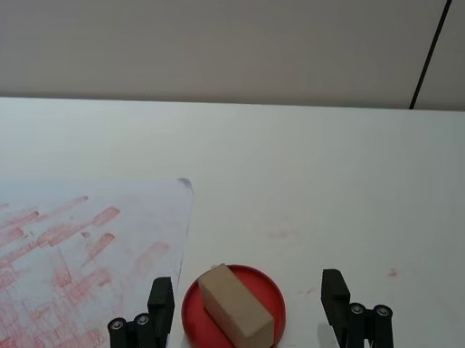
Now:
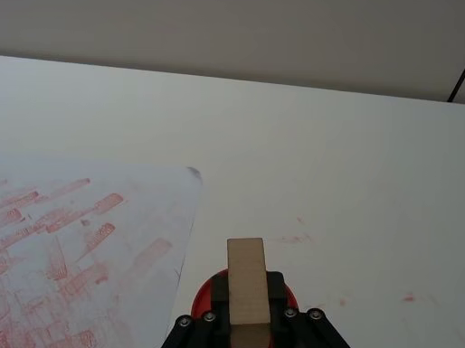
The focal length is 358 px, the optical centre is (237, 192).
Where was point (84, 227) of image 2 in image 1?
[85, 238]
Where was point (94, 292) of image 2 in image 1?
[99, 294]
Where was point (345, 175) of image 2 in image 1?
[324, 176]
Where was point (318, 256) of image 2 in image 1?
[307, 245]
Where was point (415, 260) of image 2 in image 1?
[395, 242]
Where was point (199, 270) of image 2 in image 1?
[197, 267]
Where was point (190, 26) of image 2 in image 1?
[172, 57]
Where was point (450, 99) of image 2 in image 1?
[411, 106]
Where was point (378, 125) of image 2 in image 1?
[349, 131]
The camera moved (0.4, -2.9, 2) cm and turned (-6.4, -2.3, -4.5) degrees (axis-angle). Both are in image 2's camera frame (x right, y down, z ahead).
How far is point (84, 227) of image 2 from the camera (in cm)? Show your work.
Match in image 1: (85, 238)
Lens distortion: small
With the camera's turn undone = (85, 238) rotated by (6.4, 2.3, 4.5) degrees = (101, 186)
Parallax in y = 186 - 227 = -41 px
Pixels from centre = 186 - 192 = -6 px
Depth = (focal length * move down - pixels from centre * move ahead) / parallax = (358 * (-2.9) - (-6) * 2) / (-41) = (-1038.2 - (-12)) / (-41) = -1026.2 / (-41) = 25.0 cm
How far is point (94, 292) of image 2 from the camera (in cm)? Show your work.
Match in image 1: (99, 294)
Lens distortion: small
With the camera's turn undone = (99, 294) rotated by (6.4, 2.3, 4.5) degrees = (113, 241)
Parallax in y = 241 - 292 = -51 px
Pixels from centre = 241 - 192 = 49 px
Depth = (focal length * move down - pixels from centre * move ahead) / parallax = (358 * (-2.9) - 49 * 2) / (-51) = (-1038.2 - 98) / (-51) = -1136.2 / (-51) = 22.3 cm
